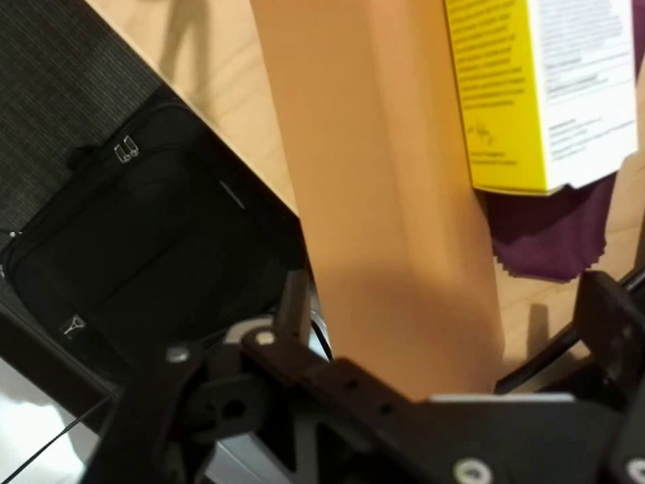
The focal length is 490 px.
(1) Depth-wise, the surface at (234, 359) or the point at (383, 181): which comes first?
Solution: the surface at (234, 359)
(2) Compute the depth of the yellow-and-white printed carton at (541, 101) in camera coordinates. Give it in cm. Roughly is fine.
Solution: ~14 cm
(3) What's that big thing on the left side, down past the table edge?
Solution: A black suitcase or travel bag
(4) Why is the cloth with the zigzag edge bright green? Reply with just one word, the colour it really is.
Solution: Maroon
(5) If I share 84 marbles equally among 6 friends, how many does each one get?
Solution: Each friend gets 14 marbles.
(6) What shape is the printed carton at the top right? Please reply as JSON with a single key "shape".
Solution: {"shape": "rectangular box"}
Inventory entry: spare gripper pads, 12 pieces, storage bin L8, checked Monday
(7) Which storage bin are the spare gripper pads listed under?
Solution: Bin L8
